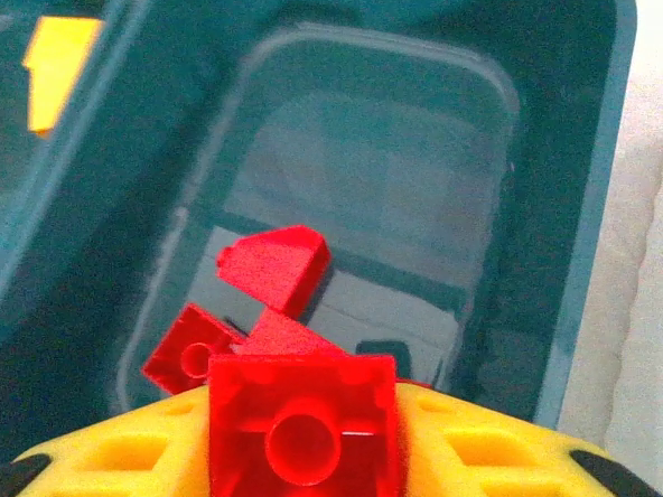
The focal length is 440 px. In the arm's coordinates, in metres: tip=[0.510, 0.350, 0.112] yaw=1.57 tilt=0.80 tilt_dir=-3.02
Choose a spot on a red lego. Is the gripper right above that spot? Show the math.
Red lego: pixel (305, 432)
Spot straight below the gripper: (306, 407)
Gap right in the image ≈ 0.002 m
Gap up in the image ≈ -0.003 m
Image right, in the arm's axes = (cos(yaw), sin(yaw)) = (cos(1.57), sin(1.57)) = (0.001, 1.000)
Image up, in the arm's axes = (-sin(yaw), cos(yaw)) = (-1.000, 0.001)
Move = gap right × image right + gap up × image up = 0.002 × (0.001, 1.000) + (-0.003) × (-1.000, 0.001) = (0.003, 0.002) m
New position = tip + move = (0.510, 0.350) + (0.003, 0.002) = (0.513, 0.352) m
Length of the move = √(0.003² + 0.002²) = 0.004 m
Lined up (within 0.02 m)? 0.004 < 0.02, so yes
